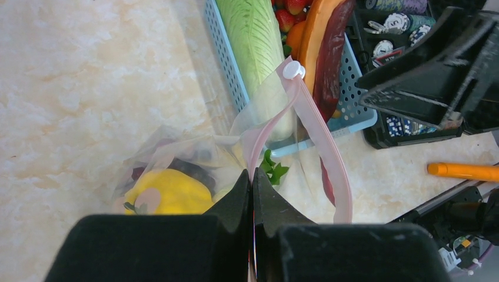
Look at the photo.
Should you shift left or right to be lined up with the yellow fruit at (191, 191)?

left

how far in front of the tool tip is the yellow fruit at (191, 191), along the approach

2.2 in

